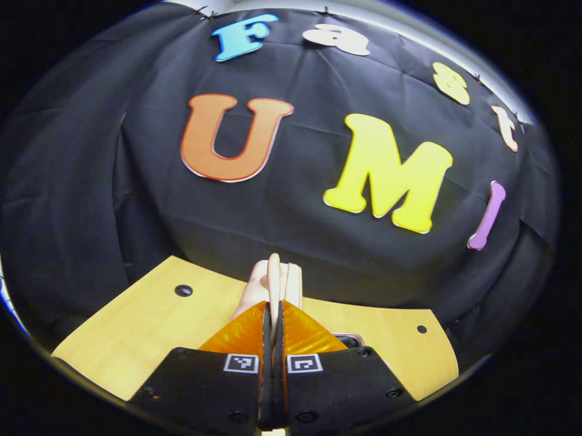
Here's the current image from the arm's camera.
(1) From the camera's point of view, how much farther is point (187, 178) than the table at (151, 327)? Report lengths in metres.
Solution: About 0.211 m
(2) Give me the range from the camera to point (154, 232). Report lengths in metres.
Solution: About 0.570 m
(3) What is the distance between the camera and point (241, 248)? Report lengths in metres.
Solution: About 0.542 m
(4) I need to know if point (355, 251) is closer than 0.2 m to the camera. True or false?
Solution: False
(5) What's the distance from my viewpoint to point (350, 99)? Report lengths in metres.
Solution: About 0.411 m
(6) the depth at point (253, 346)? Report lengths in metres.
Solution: About 0.075 m
